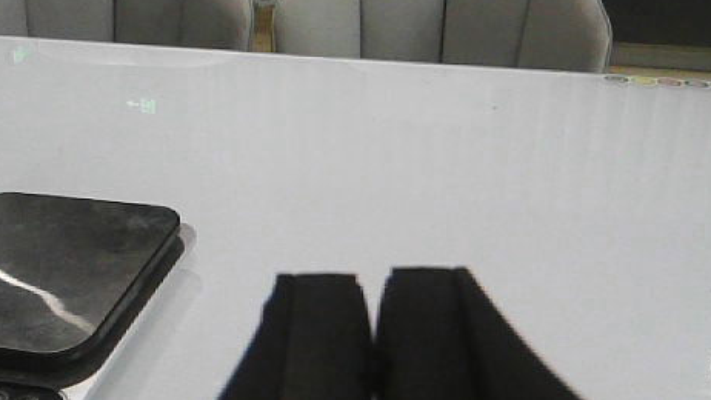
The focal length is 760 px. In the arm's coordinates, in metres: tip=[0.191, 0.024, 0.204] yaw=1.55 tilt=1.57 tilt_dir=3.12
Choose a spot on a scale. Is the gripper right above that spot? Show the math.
Scale: pixel (2, 316)
Where the gripper would land: (374, 328)
Error right in the picture ≈ -0.180 m
Error up in the picture ≈ 0.218 m
Picture right, in the arm's axes = (cos(yaw), sin(yaw)) = (cos(1.55), sin(1.55)) = (0.021, 1.000)
Picture up, in the arm's axes = (-sin(yaw), cos(yaw)) = (-1.000, 0.021)
Move = error right · picture right + error up · picture up = -0.180 · (0.021, 1.000) + 0.218 · (-1.000, 0.021) = (-0.222, -0.175) m
New position = tip + move = (0.191, 0.024) + (-0.222, -0.175) = (-0.031, -0.151) m
Distance to move = √((-0.222)² + (-0.175)²) = 0.283 m
Lined up (within 0.02 m)? 0.283 ≥ 0.02, so no
